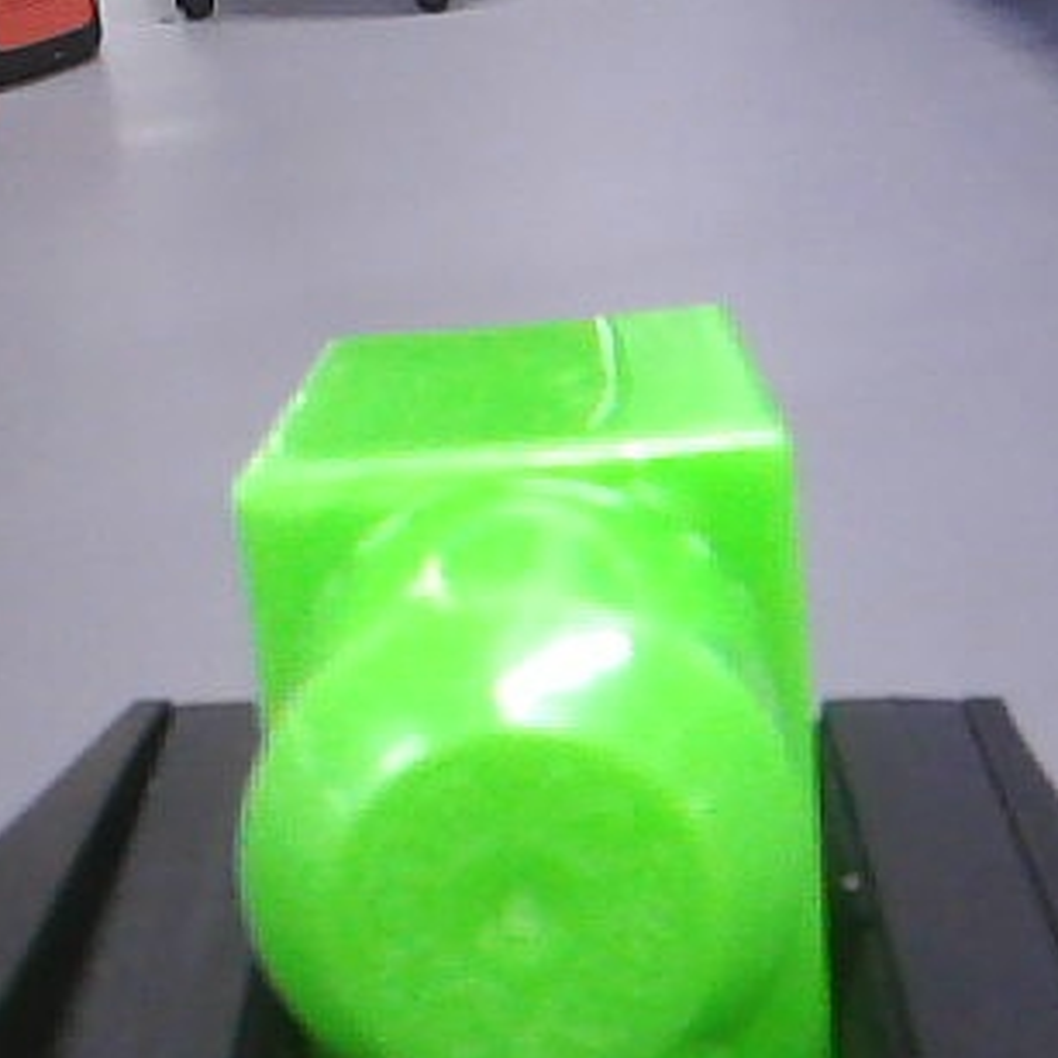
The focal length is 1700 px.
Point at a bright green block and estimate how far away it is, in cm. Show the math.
Pixel: (535, 904)
Endpoints: (252, 790), (813, 762)
Apparent size = √((813 − 252)² + (790 − 762)²) = 562 px
Actual size ≈ 2.8 cm
Distance from the camera = focal length × actual size / apparent size = 1700 × 2.8 / 562 = 8.5 cm
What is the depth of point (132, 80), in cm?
250.2
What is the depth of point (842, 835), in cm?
9.8
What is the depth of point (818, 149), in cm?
232.9
